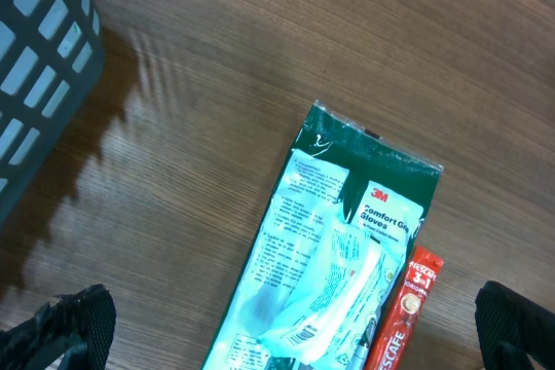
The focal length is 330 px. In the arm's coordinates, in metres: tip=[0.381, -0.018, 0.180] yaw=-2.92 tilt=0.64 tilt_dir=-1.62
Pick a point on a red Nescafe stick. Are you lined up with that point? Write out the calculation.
Red Nescafe stick: at (427, 263)
Spot straight below the gripper: (257, 260)
Gap right in the picture ~ 0.155 m
Gap up in the picture ~ -0.003 m
Picture right, in the arm's axes = (cos(yaw), sin(yaw)) = (cos(-2.92), sin(-2.92)) = (-0.976, -0.220)
Picture up, in the arm's axes = (-sin(yaw), cos(yaw)) = (0.220, -0.976)
Move = gap right * picture right + gap up * picture up = 0.155 * (-0.976, -0.220) + (-0.003) * (0.220, -0.976) = (-0.152, -0.031) m
New position = tip + move = (0.381, -0.018) + (-0.152, -0.031) = (0.229, -0.049) m
Length of the move = sqrt((-0.152)**2 + (-0.031)**2) = 0.155 m
Lined up (within 0.02 m)? 0.155 >= 0.02, so no
